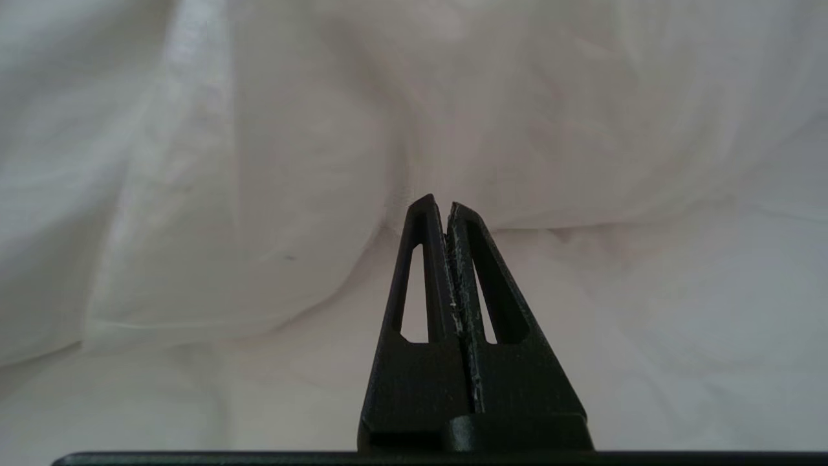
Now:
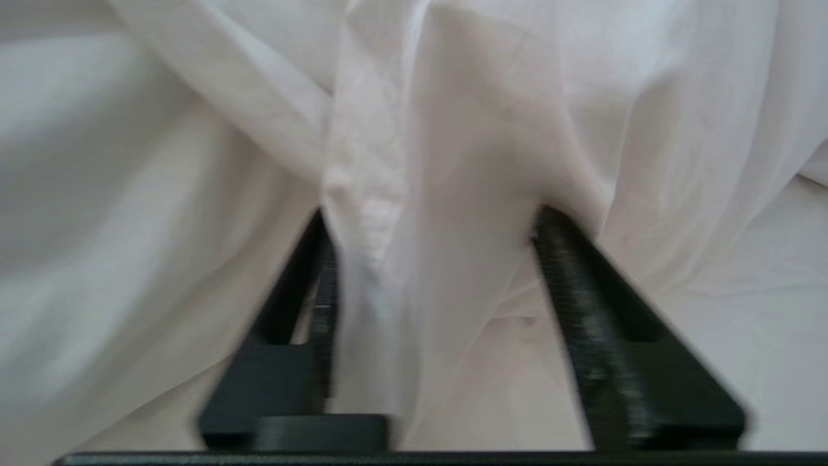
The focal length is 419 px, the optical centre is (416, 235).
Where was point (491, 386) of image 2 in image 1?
hidden
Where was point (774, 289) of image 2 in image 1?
out of view
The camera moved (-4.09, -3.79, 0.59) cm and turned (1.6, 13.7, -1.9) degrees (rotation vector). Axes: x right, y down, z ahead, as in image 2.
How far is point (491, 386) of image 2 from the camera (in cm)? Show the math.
In image 1: hidden, so can't triangulate
Depth by eye ≈ 20.4 cm
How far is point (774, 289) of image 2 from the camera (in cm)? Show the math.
In image 1: out of view, so can't triangulate
Depth by eye ≈ 29.6 cm
